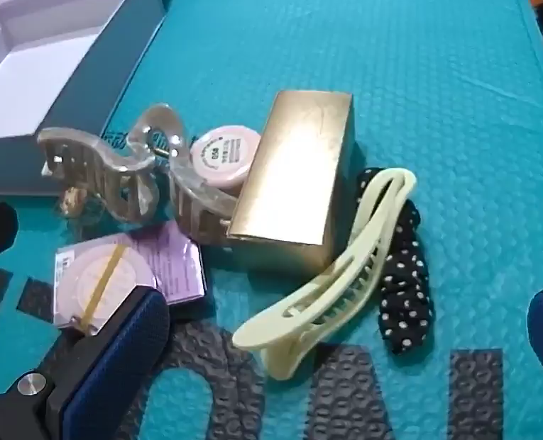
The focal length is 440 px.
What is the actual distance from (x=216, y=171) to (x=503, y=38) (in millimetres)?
240

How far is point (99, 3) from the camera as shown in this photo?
38.7 centimetres

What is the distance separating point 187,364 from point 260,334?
55 mm

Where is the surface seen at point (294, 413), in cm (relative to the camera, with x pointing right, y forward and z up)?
(0.7, 18.2, -8.7)

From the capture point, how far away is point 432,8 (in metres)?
0.317

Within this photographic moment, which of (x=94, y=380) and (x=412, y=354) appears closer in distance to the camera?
(x=94, y=380)

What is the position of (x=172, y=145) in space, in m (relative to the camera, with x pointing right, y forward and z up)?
(-0.056, 0.237, 0.040)

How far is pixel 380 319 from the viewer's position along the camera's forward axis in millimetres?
186

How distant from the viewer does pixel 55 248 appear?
25.8cm

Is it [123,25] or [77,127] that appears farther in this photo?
[123,25]

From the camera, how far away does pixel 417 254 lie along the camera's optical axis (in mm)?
188

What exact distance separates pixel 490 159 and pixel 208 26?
0.268 m

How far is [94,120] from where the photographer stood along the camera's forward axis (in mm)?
298

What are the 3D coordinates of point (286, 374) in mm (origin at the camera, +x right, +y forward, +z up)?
(5, 185, -68)

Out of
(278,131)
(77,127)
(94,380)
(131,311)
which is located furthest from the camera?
(77,127)

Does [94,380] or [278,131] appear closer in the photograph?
[94,380]

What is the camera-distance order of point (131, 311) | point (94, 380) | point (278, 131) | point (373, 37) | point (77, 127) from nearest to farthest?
1. point (94, 380)
2. point (131, 311)
3. point (278, 131)
4. point (77, 127)
5. point (373, 37)

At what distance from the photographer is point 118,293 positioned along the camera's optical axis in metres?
0.199

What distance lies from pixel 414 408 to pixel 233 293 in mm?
104

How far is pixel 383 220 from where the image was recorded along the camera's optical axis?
194 mm

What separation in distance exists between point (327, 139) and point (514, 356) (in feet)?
0.460

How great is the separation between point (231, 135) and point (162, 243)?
0.246ft

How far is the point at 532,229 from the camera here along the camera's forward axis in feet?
0.657
